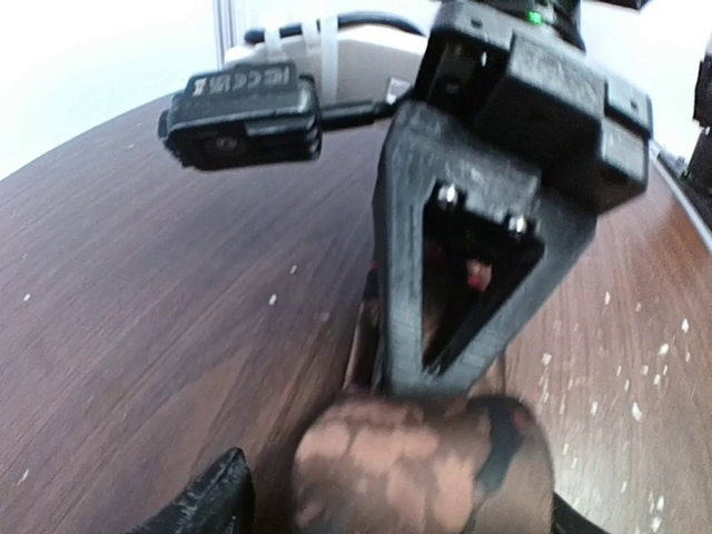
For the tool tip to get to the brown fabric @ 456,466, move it 0.016 m right, 0.029 m up and 0.021 m back.
